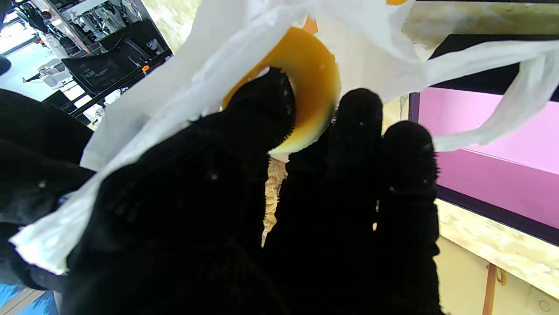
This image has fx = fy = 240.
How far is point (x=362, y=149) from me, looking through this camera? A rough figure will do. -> ~10cm.
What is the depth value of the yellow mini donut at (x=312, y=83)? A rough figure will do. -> ~11cm.
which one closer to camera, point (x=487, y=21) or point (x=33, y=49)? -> Point (x=487, y=21).
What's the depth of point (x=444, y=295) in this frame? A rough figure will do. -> ~38cm.
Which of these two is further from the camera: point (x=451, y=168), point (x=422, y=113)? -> Point (x=451, y=168).
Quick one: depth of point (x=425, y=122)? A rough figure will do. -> ~23cm.
